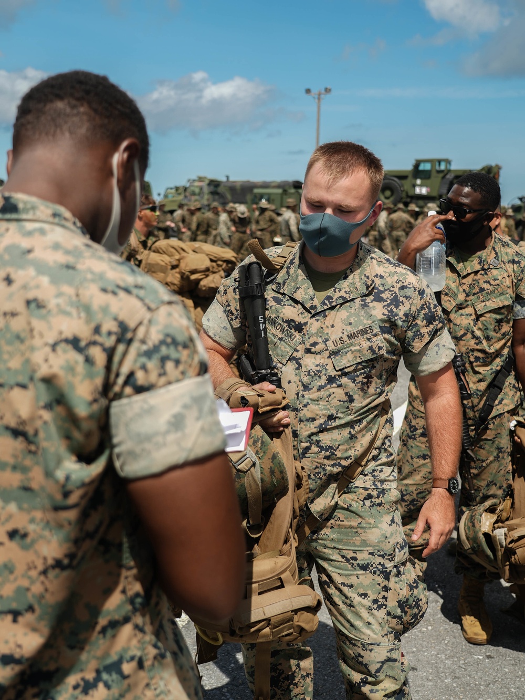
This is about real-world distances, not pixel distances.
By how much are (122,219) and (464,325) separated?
2835 millimetres

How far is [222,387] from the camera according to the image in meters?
2.26

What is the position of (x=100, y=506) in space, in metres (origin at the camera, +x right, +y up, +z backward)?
(-0.25, -0.24, -1.05)

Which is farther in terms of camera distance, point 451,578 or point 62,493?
point 451,578

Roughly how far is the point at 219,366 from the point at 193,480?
156 centimetres

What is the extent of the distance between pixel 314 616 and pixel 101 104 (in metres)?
1.60

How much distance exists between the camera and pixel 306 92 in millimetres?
40469

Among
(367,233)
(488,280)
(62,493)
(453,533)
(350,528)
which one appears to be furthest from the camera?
(367,233)

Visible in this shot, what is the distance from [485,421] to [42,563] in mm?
3042

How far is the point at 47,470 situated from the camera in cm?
98

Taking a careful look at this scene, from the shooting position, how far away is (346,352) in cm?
238

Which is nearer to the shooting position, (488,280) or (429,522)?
(429,522)

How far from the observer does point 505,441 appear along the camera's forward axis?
12.1ft

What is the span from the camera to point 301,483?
92.0 inches

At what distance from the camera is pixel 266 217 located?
19719 mm

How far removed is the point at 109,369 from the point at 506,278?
307cm

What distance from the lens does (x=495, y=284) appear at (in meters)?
3.62

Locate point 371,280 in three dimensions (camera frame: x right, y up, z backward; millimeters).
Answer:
(393, 249, -2459)

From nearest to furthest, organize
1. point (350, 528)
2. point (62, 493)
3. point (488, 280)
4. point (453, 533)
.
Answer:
point (62, 493)
point (350, 528)
point (488, 280)
point (453, 533)

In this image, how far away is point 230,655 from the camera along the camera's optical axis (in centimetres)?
329

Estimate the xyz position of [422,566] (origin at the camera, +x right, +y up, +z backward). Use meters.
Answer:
(0.85, -1.16, -3.65)

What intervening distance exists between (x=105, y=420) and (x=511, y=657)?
305 cm

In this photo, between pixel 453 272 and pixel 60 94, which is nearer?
pixel 60 94
